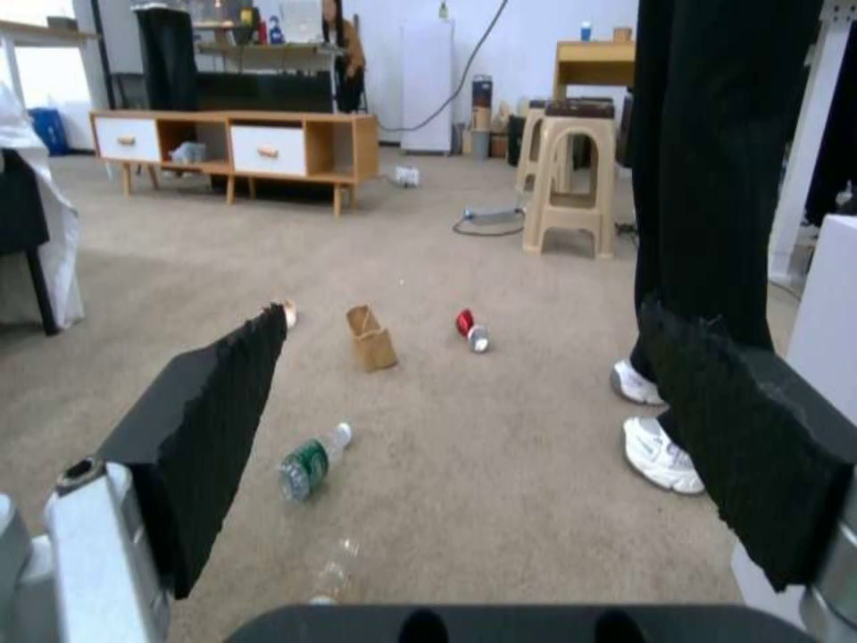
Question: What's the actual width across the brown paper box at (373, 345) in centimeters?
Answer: 8.4

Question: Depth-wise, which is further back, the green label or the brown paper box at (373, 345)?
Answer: brown paper box

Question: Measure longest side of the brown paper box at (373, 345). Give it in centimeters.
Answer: 16.8

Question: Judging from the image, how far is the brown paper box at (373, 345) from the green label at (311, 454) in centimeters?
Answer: 35.3

